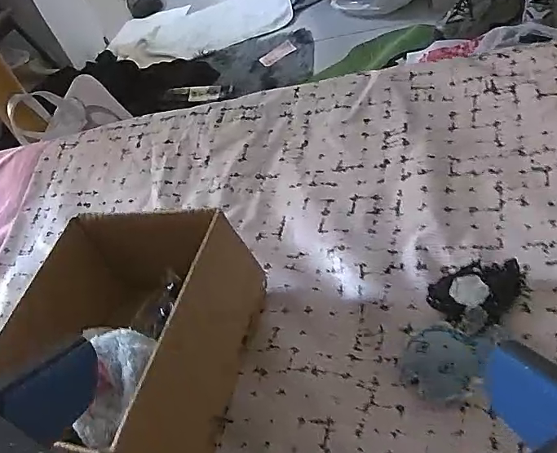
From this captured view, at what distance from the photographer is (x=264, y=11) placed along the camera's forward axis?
1.744m

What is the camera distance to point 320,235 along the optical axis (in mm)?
504

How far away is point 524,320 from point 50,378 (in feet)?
1.158

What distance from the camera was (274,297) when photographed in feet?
1.573

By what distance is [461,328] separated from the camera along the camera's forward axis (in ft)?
1.270

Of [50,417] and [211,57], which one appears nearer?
[50,417]

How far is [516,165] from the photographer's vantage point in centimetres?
48.0

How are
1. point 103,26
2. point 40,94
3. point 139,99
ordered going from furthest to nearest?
point 103,26 > point 139,99 > point 40,94

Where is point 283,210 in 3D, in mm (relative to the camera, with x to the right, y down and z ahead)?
(4, -15, 546)

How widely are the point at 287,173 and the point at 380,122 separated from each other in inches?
3.97

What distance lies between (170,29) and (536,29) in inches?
46.09

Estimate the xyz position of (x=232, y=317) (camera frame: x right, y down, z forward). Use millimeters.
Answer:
(-32, 64, 423)

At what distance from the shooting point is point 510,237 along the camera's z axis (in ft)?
1.439

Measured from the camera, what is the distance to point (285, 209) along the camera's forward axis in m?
0.545

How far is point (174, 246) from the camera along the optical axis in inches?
18.43

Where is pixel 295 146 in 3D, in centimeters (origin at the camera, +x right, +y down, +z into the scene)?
(1.7, -7.8, 59.3)

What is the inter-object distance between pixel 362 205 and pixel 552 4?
1.008 meters

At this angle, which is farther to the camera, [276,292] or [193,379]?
[276,292]

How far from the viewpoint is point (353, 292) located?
458mm

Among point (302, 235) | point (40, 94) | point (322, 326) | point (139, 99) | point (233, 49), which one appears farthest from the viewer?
point (233, 49)

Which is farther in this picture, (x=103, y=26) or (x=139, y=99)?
(x=103, y=26)

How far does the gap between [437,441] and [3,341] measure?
0.310 meters

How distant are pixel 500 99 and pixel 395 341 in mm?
257
